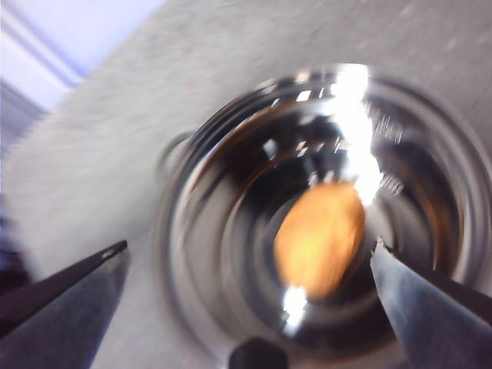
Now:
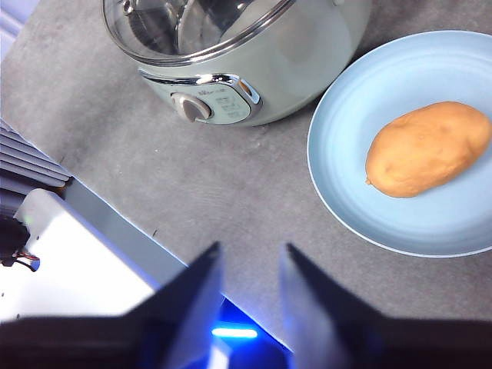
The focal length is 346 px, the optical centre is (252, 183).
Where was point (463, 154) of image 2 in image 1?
out of view
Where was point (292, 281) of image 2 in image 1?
on the gripper
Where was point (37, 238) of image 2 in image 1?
out of view
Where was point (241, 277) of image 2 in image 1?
out of view
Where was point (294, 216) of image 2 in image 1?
out of view
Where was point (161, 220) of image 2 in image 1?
out of view
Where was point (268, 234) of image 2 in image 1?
out of view
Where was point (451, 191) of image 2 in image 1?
out of view
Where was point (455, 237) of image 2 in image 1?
out of view
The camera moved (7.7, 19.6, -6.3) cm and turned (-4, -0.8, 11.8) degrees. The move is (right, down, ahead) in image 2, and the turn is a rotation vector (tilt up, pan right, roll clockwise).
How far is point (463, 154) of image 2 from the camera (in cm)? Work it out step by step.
Same point in image 1: out of view, so can't triangulate
Depth by eye ≈ 25.0 cm
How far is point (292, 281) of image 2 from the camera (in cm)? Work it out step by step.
Same point in image 1: it moves with the camera, so can't triangulate
Depth by eye ≈ 10.6 cm
